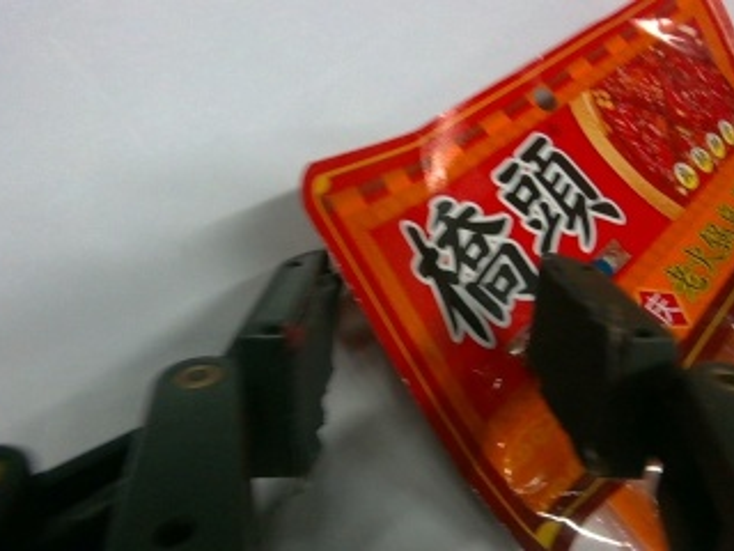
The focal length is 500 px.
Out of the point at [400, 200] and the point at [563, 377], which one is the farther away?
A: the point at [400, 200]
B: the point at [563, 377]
A

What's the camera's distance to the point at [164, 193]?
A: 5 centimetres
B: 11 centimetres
B

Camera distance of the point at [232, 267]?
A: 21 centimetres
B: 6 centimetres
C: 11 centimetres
C

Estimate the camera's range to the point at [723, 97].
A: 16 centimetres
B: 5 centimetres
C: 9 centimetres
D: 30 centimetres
A

